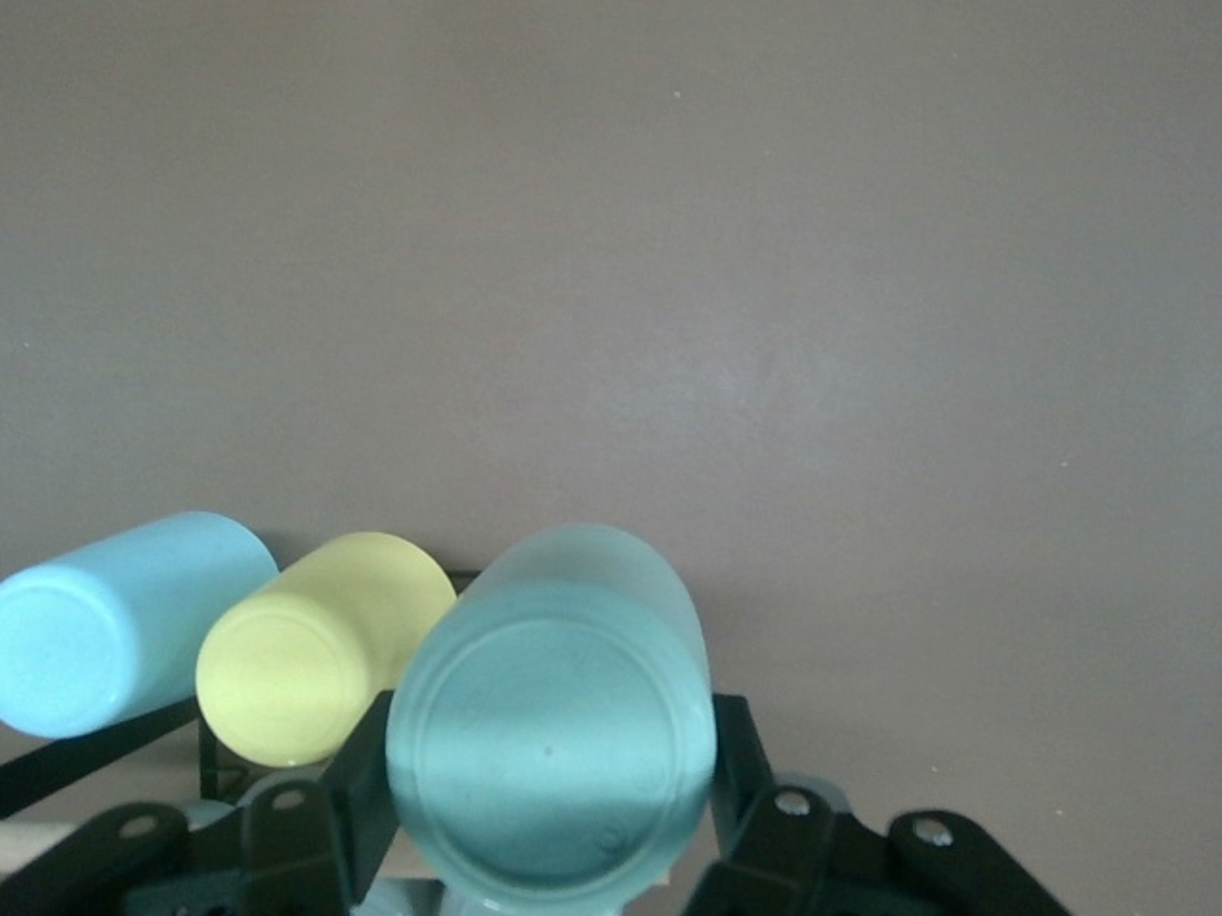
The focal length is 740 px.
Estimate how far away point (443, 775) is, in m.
0.125
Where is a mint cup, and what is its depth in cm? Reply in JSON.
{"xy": [554, 733], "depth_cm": 12.5}
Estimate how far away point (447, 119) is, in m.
0.402
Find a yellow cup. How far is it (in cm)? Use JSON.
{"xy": [314, 657], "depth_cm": 23.3}
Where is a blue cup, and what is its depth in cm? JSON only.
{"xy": [113, 642], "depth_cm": 23.4}
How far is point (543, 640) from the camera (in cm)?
12.8
